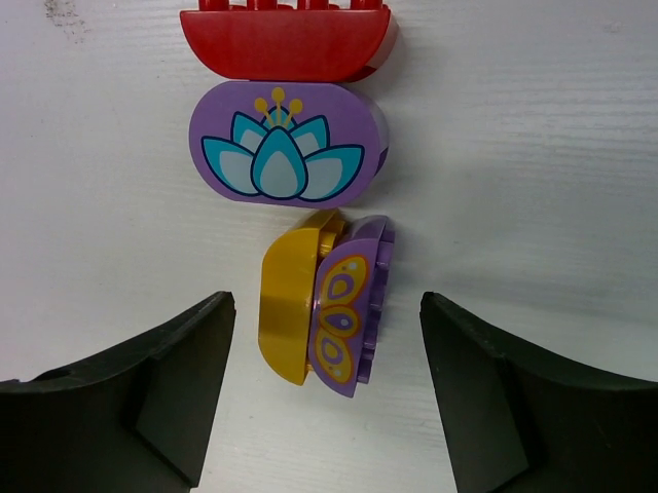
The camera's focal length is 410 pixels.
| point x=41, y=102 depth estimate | 17.6 cm. |
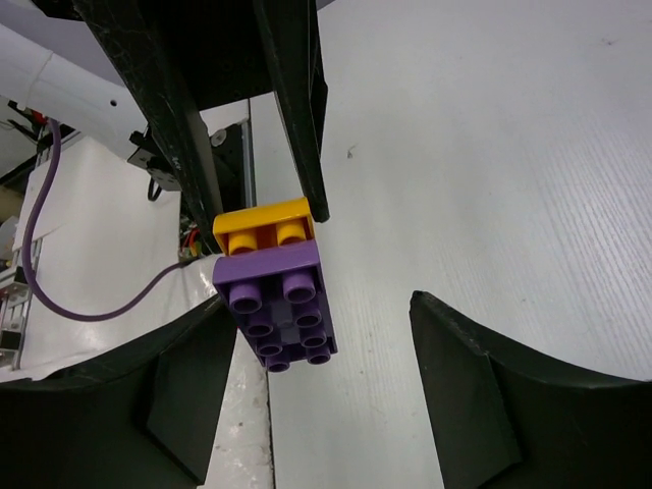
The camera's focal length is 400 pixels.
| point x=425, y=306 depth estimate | 12.5 cm. |
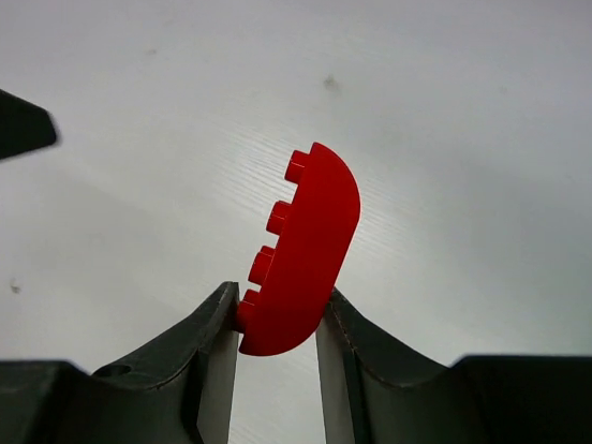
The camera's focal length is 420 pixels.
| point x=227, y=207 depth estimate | 36.8 cm. |
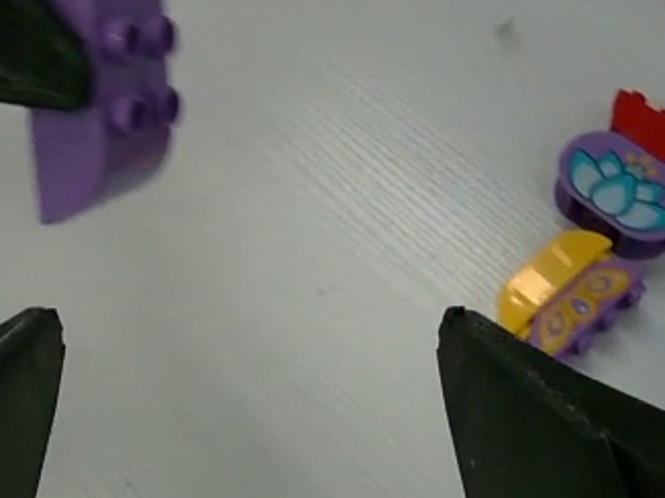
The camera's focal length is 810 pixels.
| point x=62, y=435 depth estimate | 42.1 cm. |
